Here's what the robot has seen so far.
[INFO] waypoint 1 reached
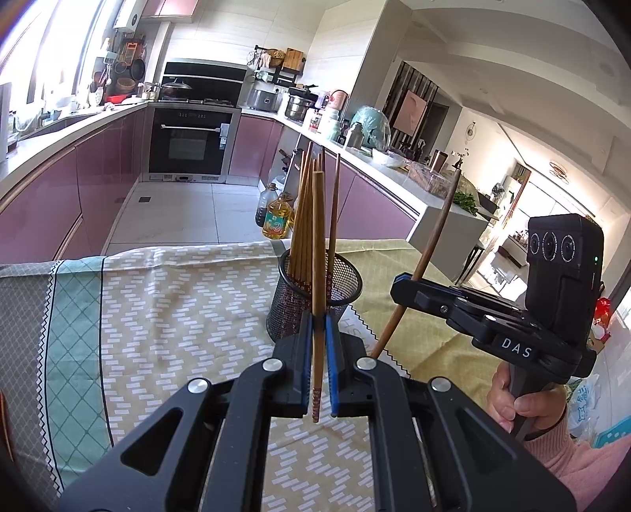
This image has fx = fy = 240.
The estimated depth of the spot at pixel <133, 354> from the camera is 18.1 cm.
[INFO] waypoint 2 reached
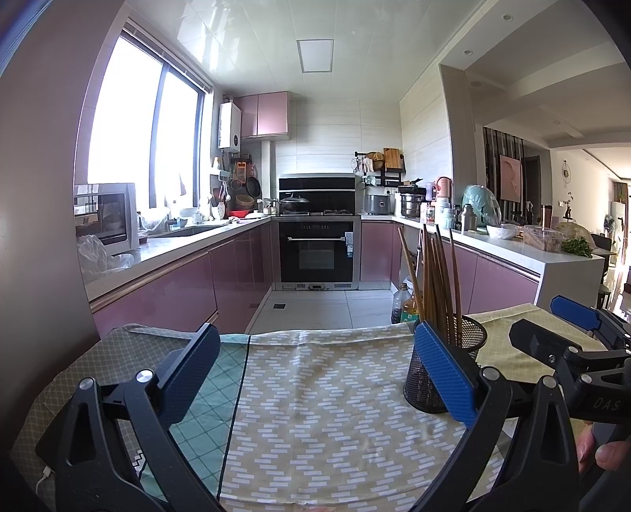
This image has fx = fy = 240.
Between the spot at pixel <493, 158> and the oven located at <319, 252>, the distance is 292.1 cm.
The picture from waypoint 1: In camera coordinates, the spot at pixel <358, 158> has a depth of 102.0 cm.
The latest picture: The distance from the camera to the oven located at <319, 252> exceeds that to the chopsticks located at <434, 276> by 218.6 cm.
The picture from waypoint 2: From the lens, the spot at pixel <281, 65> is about 174.8 cm away.
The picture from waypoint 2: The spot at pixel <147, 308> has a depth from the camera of 58.6 cm.
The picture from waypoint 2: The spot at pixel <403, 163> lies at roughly 270.8 cm from the camera.
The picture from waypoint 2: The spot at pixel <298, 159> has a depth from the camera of 276.9 cm.
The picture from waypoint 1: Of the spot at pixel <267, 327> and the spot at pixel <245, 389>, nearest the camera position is the spot at pixel <245, 389>.
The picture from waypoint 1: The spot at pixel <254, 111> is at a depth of 195.9 cm.
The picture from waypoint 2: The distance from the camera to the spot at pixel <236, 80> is 195.0 cm.
